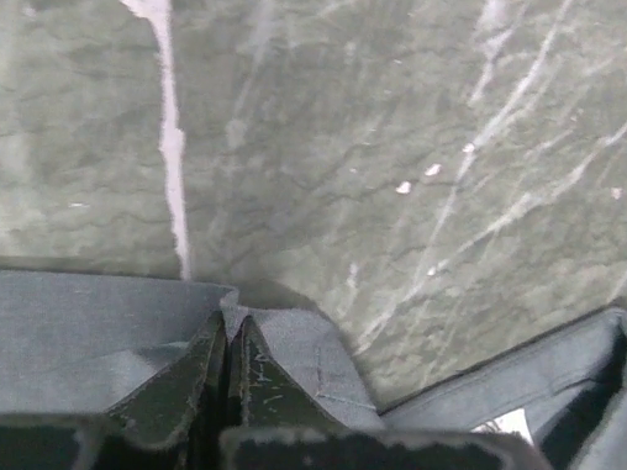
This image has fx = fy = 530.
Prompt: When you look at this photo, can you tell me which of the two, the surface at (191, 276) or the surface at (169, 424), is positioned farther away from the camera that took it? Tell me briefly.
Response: The farther one is the surface at (191, 276).

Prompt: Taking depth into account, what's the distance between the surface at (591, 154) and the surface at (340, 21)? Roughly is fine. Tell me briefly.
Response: Looks like 11 cm.

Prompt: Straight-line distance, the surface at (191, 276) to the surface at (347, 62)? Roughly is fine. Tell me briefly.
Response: Approximately 7 cm.

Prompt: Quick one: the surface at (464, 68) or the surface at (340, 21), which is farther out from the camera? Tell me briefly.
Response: The surface at (464, 68) is more distant.

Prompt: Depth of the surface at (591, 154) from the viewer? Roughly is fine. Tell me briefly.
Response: I'd estimate 19 cm.

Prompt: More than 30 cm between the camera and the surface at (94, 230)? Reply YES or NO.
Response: NO

